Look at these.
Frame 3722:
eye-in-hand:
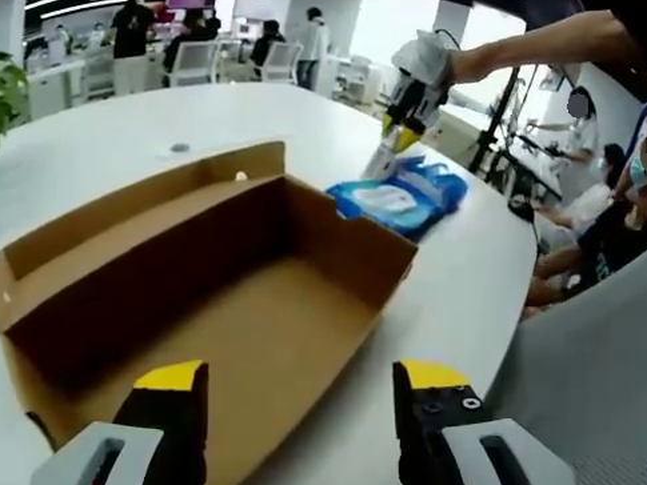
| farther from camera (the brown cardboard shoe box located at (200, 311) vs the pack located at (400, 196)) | The pack. |
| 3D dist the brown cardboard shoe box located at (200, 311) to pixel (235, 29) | 408.1 cm. |
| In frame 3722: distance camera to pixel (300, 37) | 292.5 cm. |
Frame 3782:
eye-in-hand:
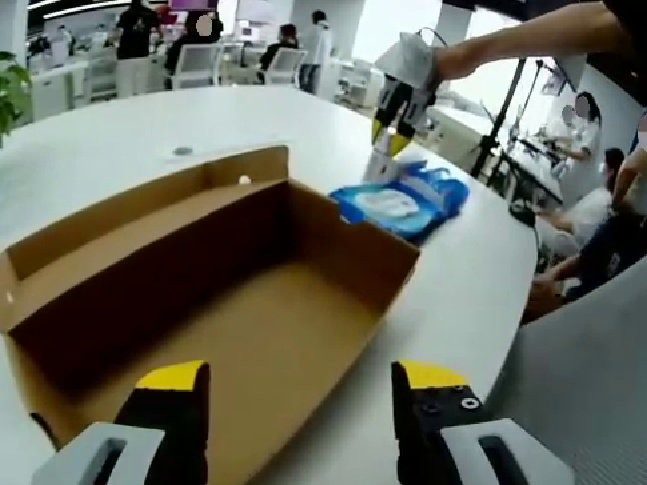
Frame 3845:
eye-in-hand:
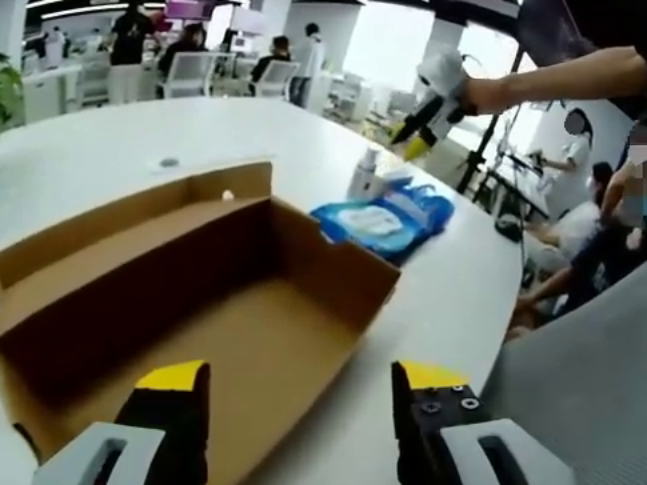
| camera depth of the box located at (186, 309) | 24.5 cm. |
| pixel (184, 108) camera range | 78.3 cm. |
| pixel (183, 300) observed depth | 23.9 cm. |
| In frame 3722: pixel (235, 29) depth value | 287.8 cm. |
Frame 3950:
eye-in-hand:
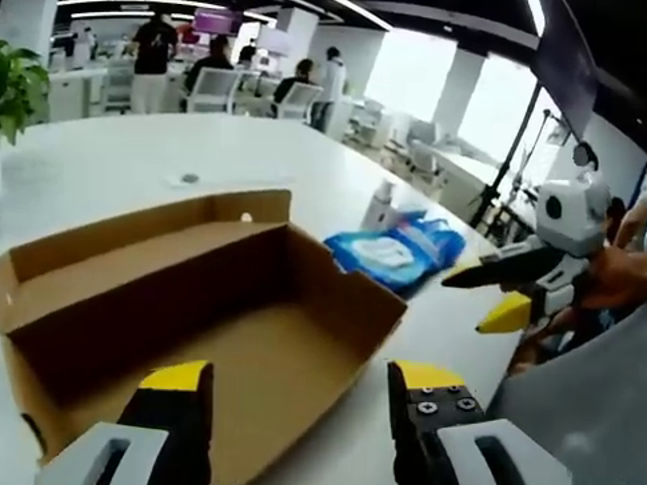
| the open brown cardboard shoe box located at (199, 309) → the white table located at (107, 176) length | 38.9 cm. |
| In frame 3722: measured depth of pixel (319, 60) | 330.6 cm. |
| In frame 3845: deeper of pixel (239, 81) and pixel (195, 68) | Pixel (239, 81). |
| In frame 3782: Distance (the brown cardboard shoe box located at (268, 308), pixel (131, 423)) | 20.5 cm. |
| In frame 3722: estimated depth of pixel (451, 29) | 340.7 cm. |
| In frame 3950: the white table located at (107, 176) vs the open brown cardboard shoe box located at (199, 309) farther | The white table. |
